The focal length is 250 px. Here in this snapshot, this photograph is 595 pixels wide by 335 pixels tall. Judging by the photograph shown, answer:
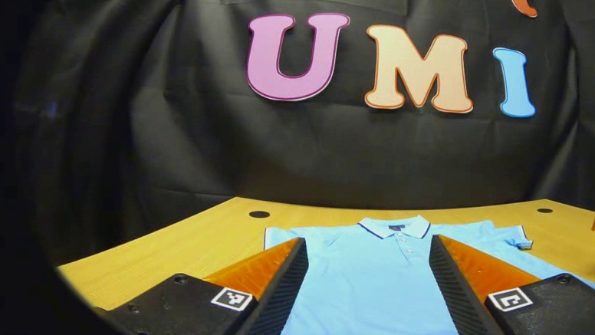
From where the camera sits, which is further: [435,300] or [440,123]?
[440,123]

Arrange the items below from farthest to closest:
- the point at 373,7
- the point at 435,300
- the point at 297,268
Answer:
the point at 373,7 > the point at 435,300 > the point at 297,268

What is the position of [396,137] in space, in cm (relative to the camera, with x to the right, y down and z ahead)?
(26.6, -9.1, 62.3)

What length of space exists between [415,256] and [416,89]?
502 mm

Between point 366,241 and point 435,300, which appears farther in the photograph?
point 366,241

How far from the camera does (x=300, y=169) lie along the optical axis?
2.293 ft

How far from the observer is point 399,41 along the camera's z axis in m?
0.58

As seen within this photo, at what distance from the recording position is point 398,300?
25.2 cm

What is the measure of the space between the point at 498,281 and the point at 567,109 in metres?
0.98

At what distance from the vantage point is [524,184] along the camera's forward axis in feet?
1.81

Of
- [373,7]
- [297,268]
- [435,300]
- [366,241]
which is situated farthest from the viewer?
[373,7]

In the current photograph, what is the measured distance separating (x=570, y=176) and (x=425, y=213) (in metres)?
0.66

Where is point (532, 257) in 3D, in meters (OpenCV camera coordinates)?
(0.376, 0.206, 0.250)

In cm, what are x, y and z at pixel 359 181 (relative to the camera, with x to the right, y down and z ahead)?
(17.2, 4.5, 66.8)

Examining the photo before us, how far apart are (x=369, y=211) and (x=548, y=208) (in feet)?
1.89

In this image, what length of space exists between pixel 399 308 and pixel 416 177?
48.5 cm

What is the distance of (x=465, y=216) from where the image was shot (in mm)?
541

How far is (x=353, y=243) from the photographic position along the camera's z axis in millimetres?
449

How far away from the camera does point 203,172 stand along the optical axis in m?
0.75

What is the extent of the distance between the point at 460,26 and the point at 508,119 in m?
0.39

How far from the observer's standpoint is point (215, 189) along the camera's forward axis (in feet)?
2.49

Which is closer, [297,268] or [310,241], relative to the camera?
[297,268]

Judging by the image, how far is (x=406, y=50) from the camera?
22.70 inches
